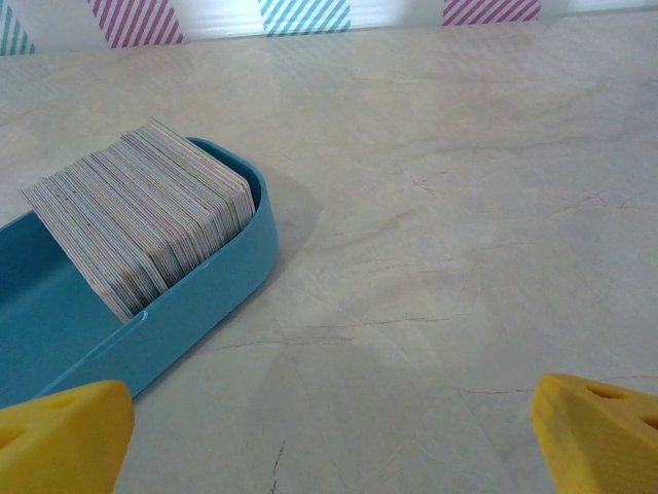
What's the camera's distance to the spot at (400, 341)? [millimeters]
180mm
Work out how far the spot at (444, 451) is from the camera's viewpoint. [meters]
0.150m
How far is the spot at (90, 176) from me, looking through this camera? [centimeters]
17.9cm
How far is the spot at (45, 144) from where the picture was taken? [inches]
12.4in
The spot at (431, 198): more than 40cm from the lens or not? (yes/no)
no
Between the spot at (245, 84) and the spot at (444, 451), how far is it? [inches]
12.4in
